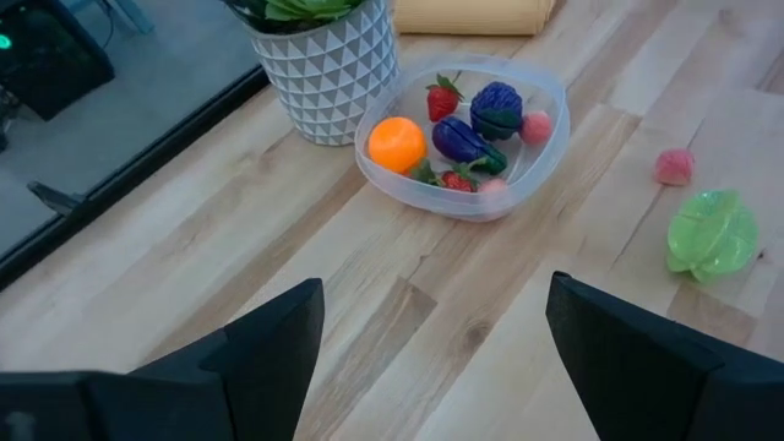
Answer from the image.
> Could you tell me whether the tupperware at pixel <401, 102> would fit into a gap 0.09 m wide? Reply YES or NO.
NO
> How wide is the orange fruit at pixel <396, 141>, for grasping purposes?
0.049 m
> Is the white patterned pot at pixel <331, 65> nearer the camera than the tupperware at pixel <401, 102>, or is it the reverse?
The white patterned pot
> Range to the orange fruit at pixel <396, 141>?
0.340 m
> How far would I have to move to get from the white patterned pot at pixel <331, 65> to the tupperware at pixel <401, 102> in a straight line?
0.085 m
